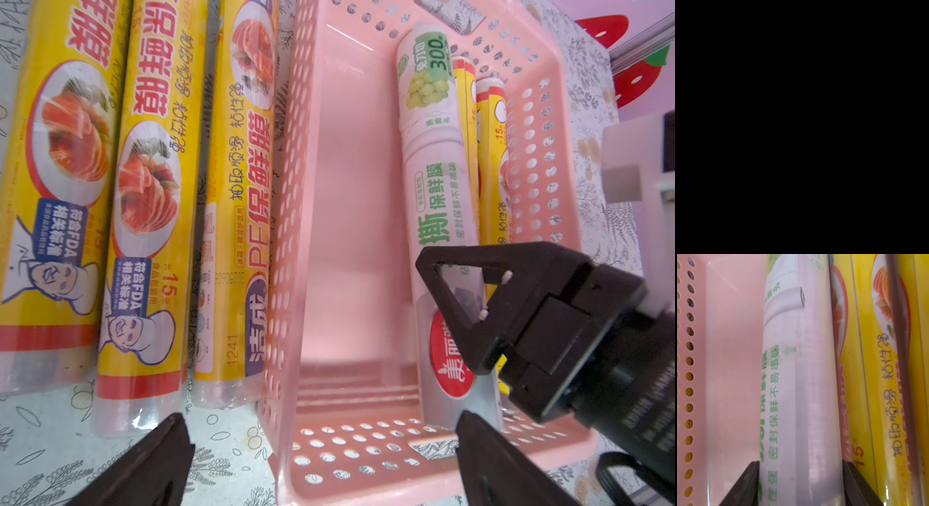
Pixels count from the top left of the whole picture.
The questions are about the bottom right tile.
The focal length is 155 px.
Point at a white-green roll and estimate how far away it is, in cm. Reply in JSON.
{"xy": [795, 369], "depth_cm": 8.8}
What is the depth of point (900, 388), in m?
0.10
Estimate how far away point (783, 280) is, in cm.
10.1
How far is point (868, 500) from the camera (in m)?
0.07
